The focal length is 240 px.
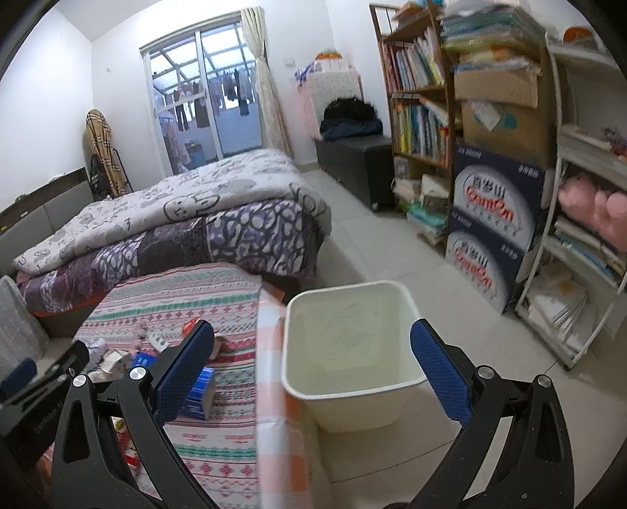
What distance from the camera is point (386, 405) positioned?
1.033ft

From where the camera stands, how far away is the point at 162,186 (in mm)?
1426

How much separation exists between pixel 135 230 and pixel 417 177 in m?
1.258

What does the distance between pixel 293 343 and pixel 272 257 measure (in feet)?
0.956

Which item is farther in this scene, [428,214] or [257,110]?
[257,110]

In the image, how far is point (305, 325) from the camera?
1.583 feet

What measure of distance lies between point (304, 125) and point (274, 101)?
427 mm

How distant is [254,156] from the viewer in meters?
1.553

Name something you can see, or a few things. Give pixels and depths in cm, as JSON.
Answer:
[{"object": "littered desk", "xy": [220, 450], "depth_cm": 21.7}, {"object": "waste bin", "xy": [353, 352], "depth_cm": 53.4}, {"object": "bed", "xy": [176, 223], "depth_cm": 68.5}]

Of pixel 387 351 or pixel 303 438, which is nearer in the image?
pixel 303 438

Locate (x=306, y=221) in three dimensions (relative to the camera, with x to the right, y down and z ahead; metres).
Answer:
(-0.023, -0.101, 0.711)

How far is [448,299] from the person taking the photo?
2.376ft

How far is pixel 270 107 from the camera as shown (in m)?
2.118

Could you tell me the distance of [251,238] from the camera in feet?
2.117

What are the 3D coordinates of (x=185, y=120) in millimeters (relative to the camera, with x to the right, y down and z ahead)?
(-1464, -1551, 2162)

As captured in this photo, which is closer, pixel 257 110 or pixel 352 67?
pixel 352 67

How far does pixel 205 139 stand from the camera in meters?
2.337

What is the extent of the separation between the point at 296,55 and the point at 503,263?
266.6 centimetres
